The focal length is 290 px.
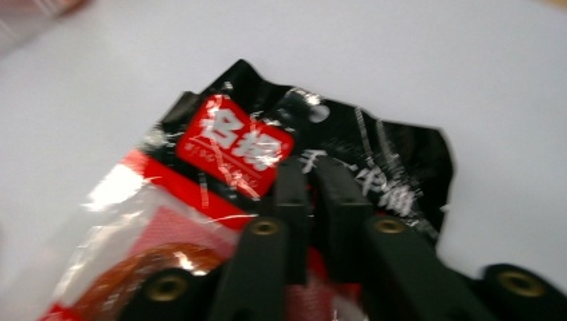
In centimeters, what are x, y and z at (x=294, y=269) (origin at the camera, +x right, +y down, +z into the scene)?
(0.3, 2.6, 6.9)

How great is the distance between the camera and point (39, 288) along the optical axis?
0.103 m

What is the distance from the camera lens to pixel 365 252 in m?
0.066

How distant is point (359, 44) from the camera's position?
150mm

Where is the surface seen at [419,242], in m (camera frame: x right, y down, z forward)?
(0.028, 0.017, 0.060)

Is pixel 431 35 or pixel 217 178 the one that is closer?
pixel 217 178

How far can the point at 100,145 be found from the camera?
0.425ft

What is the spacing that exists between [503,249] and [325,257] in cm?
7.0

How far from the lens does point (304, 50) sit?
0.150 meters

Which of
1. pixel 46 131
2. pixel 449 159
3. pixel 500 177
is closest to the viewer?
pixel 449 159

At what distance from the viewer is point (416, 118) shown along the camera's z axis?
128 millimetres

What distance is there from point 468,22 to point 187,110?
15.4 centimetres

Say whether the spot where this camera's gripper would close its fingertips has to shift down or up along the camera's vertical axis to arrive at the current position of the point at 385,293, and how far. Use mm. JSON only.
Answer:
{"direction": "down", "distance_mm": 19}

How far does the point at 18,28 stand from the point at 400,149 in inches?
7.93

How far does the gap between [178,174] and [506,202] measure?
119mm

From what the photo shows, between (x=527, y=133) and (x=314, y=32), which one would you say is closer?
(x=527, y=133)

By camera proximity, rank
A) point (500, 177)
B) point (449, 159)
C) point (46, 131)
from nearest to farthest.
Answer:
point (449, 159) < point (500, 177) < point (46, 131)

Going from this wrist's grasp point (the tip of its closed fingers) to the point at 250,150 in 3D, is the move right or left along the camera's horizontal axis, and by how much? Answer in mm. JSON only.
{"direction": "left", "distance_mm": 19}

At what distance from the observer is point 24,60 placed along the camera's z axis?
0.512 feet

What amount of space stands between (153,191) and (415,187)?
0.275ft

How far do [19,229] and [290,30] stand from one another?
15.2 cm

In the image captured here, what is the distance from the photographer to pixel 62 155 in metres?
0.128

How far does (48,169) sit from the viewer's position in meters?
0.125

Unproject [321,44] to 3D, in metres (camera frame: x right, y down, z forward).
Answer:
(0.020, -0.060, 0.151)

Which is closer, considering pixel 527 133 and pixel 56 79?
pixel 527 133

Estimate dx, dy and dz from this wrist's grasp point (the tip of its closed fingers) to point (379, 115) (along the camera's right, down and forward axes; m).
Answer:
(0.034, -0.027, 0.017)

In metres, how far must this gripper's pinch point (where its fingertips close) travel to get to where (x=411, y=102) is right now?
0.062
